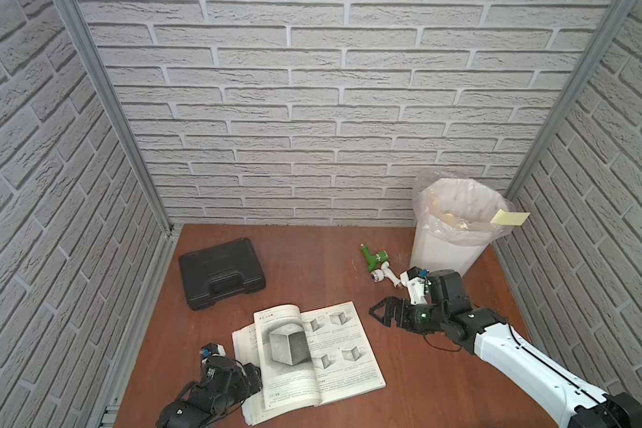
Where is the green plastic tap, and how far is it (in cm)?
(375, 261), 111.3 cm
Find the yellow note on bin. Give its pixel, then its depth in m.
(503, 218), 0.878 m
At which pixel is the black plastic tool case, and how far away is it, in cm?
(211, 276), 102.1 cm
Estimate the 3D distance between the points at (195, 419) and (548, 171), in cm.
110.1
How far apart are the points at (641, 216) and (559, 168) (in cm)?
29.2
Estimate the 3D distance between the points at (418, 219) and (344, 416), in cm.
53.5
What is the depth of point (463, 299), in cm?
65.7
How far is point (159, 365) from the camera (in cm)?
91.0
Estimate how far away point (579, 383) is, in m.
0.465
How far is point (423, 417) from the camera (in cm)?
83.1
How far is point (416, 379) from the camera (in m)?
0.890
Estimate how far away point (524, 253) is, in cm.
108.5
